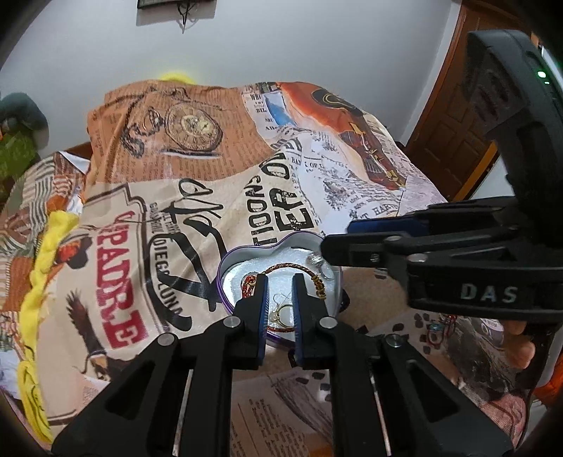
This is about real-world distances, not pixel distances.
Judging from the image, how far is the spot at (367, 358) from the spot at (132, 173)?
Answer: 38.8 centimeters
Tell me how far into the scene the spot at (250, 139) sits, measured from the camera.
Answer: 44.5 centimeters
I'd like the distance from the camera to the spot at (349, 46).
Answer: 100.5 centimeters
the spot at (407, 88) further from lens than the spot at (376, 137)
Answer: Yep
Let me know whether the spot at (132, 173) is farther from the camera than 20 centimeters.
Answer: Yep
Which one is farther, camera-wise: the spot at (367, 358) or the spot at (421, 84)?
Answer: The spot at (421, 84)
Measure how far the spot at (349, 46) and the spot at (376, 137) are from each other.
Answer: 110.1 centimeters
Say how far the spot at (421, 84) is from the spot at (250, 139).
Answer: 198.8 centimeters
